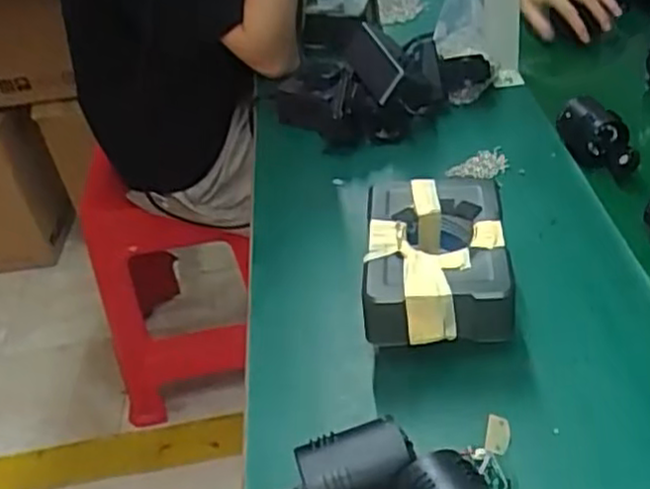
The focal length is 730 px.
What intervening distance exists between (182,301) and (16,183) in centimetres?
52.1

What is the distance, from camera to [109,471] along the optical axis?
5.104 feet

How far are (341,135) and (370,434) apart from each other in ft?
1.562

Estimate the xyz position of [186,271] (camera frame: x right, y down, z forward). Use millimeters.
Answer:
(-348, 72, 1968)

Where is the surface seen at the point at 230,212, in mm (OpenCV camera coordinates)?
(-155, -53, 1275)

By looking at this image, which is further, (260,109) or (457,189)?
(260,109)

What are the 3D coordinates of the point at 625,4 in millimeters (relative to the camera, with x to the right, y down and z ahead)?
(468, -375, 1099)

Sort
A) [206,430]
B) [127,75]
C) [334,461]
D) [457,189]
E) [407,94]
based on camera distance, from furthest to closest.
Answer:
[206,430] > [127,75] > [407,94] > [457,189] > [334,461]

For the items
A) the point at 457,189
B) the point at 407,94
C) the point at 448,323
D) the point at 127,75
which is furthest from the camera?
the point at 127,75

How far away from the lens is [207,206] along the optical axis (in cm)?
126.9

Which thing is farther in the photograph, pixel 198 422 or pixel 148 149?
pixel 198 422

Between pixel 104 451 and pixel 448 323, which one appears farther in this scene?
pixel 104 451

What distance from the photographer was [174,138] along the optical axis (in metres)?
1.179

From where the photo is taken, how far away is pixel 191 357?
151.1 centimetres

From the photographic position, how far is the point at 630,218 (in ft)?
2.411

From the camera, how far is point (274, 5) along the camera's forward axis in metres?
0.956

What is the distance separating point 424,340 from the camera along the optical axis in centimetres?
54.6

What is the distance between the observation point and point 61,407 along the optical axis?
1768mm

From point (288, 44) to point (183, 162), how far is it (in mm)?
316

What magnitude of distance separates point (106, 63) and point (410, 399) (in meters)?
0.780

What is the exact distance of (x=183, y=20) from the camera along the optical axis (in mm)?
1039

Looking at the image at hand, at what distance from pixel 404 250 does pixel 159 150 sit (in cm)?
73.4

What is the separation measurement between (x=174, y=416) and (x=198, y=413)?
0.171 feet
